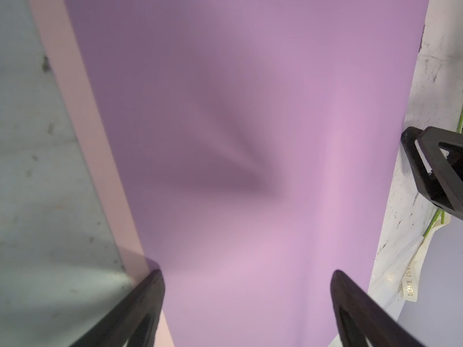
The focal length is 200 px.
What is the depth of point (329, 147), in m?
0.141
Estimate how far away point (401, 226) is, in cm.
32.6
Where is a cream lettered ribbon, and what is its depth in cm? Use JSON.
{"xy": [411, 278], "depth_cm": 43.5}
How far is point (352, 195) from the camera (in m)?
0.184
